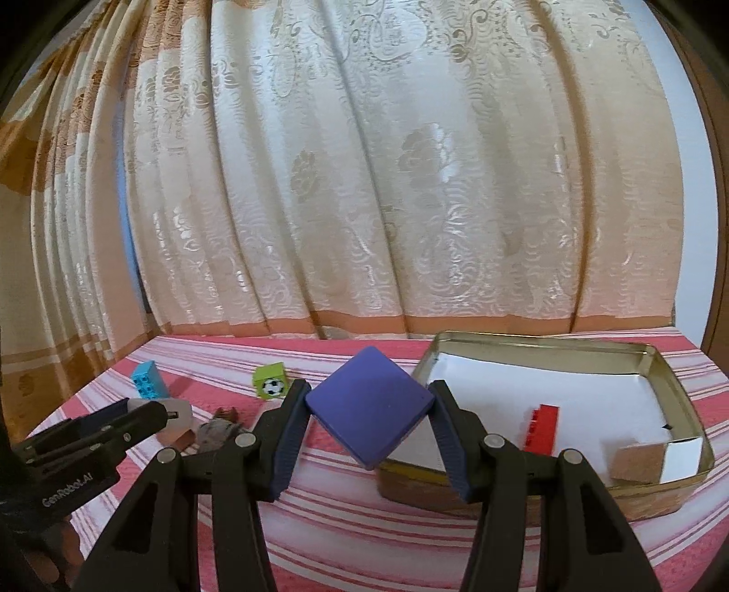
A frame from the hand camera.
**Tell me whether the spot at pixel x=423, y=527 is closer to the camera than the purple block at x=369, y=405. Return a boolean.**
False

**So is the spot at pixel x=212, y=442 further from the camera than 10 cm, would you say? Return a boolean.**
True

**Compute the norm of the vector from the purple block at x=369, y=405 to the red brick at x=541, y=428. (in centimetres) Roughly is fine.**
16 cm

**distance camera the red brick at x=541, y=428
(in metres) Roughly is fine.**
0.17 m

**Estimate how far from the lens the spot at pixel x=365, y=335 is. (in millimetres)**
443 mm

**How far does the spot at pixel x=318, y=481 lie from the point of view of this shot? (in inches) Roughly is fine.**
8 in

